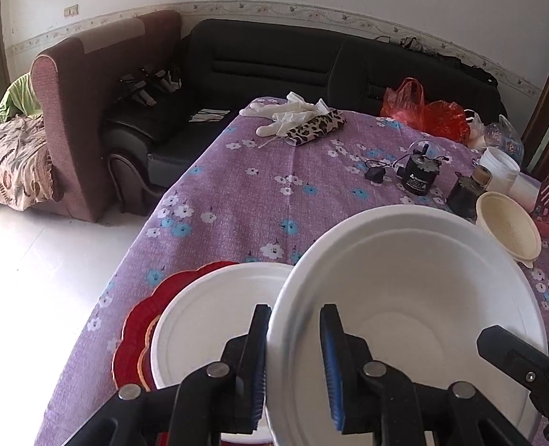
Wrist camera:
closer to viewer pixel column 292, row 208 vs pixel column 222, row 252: pixel column 222, row 252
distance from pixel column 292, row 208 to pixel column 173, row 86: 125.5 centimeters
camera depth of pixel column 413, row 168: 46.2 centimeters
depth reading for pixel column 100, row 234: 132.1 centimeters
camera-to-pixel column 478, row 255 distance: 13.0 centimeters
